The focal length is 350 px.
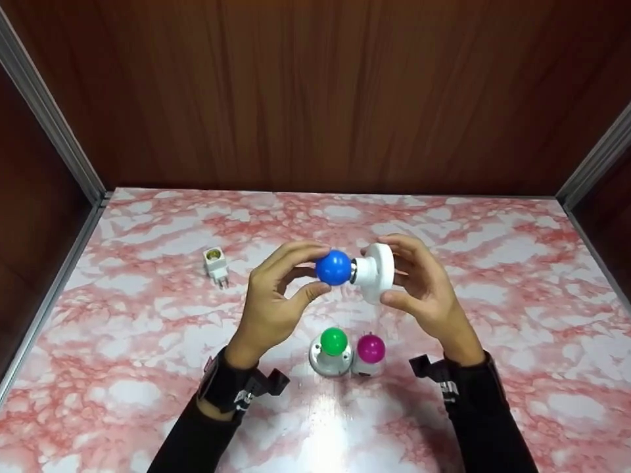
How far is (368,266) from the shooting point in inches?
16.36

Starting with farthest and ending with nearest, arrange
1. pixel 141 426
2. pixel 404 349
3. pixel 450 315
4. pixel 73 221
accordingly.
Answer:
pixel 73 221 → pixel 404 349 → pixel 141 426 → pixel 450 315

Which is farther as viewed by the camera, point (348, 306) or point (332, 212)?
point (332, 212)

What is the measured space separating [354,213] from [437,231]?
0.191 meters

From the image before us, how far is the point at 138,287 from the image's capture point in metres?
0.670

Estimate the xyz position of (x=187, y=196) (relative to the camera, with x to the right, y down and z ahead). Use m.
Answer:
(-0.317, -0.100, 0.840)

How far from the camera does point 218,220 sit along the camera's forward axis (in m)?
0.792

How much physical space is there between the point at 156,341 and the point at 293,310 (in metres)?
0.354

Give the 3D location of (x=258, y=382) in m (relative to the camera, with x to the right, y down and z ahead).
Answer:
(-0.069, 0.177, 0.412)

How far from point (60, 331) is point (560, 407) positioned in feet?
2.835

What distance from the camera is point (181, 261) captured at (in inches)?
28.31

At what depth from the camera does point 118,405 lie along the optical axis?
53.4cm

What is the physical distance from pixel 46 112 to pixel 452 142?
0.862 metres

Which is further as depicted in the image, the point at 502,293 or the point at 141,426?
the point at 502,293

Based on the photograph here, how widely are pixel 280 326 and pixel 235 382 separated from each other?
3.30 inches

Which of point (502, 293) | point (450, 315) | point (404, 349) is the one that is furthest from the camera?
point (502, 293)

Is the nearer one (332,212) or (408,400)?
(408,400)

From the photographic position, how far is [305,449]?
0.517 m

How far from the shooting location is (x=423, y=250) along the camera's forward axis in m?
0.422

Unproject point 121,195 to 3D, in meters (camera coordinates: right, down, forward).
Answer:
(-0.482, -0.101, 0.828)

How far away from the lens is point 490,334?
65.5 cm

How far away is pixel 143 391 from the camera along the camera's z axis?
1.798 ft

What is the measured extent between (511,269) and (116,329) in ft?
2.608
